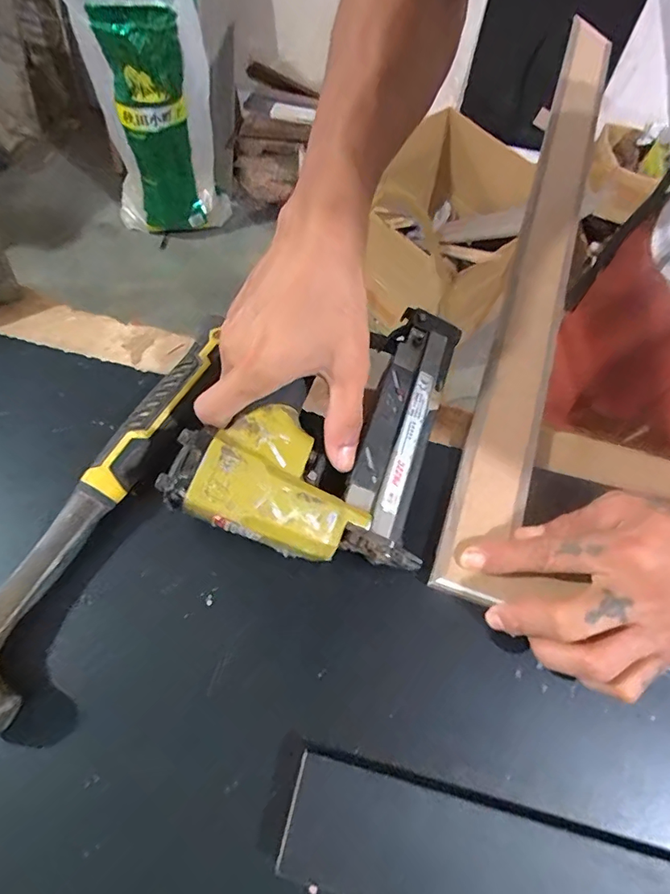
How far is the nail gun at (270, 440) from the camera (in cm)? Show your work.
Endpoints: (158, 490), (459, 331)
True size ≈ 21.8 cm
Apparent size = √((459 − 158)² + (490 − 331)²) = 340 px
Focal length ≈ 480 px
Depth = focal length × true size ÷ apparent size = 480 × 21.8 ÷ 340 = 30.8 cm
